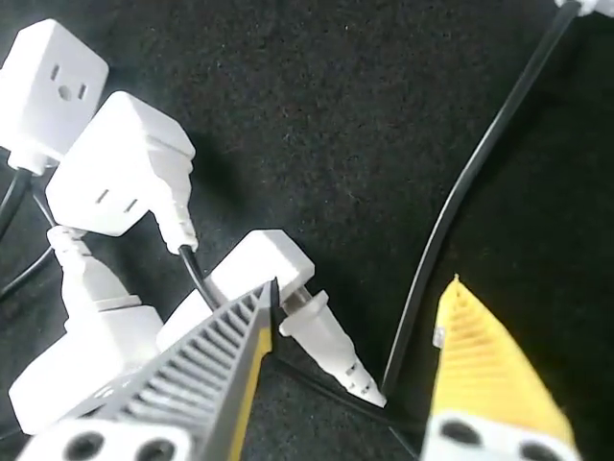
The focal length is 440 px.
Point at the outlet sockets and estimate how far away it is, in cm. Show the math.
Position in the image: (115, 172)
Opposite edges: (117, 236), (150, 105)
Size in pixels = √((150 − 117)² + (236 − 105)²) = 135 px
Physical size ≈ 4.9 cm
Distance from the camera = focal length × physical size ÷ size in pixels = 440 × 4.9 ÷ 135 = 16.0 cm
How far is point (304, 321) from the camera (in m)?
0.132
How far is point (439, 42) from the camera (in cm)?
15.1
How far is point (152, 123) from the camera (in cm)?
14.9
